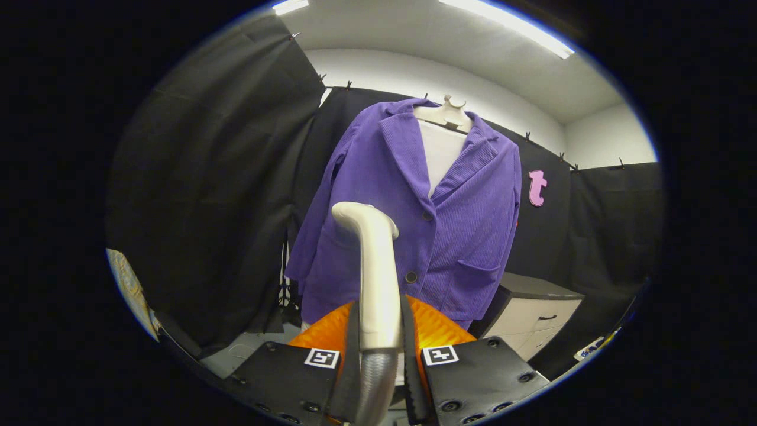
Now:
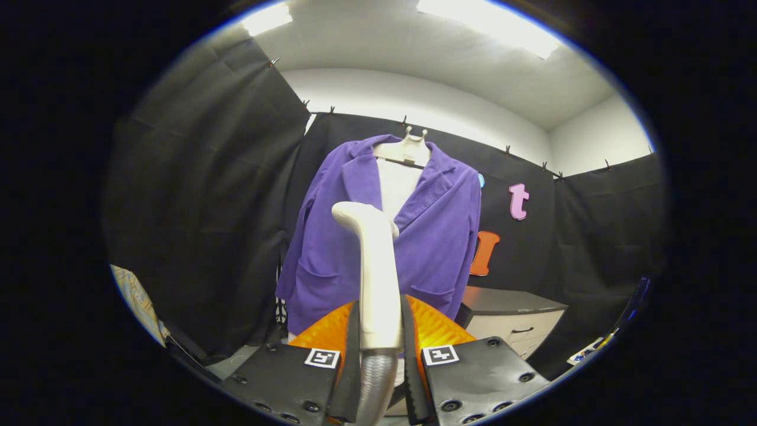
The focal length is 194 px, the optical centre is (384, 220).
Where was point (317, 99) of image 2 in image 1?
[334, 75]
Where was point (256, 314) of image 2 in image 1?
[259, 296]
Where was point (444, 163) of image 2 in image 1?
[487, 131]
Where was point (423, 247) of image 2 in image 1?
[471, 215]
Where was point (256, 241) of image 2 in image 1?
[263, 215]
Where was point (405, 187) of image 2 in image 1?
[449, 150]
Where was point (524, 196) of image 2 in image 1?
[542, 183]
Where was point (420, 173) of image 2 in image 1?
[464, 137]
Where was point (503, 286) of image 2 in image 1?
[520, 272]
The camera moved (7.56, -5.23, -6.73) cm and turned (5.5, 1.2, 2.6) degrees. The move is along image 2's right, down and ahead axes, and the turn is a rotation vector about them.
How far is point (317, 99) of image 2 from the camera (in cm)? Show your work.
In image 1: (334, 75)
Lens distortion: too large to triangulate
Depth by eye ≈ 177.4 cm
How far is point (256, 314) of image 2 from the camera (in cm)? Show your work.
In image 1: (259, 296)
Lens distortion: too large to triangulate
Depth by eye ≈ 90.0 cm
